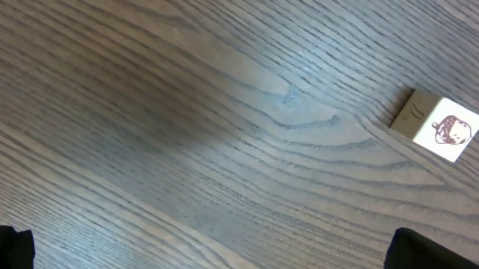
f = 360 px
### Measure the gap from the fingertips to the small wooden cube @ [434, 122].
18.2 centimetres.

### what's the forward distance to the face drawing from the fingertips along the approach axis
11.3 centimetres.

### Is the face drawing left or right of the gripper, and by how much?
Right: 15.2 centimetres.

